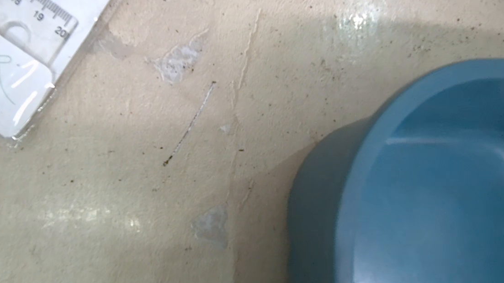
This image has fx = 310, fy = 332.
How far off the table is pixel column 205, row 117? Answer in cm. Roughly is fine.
roughly 0 cm
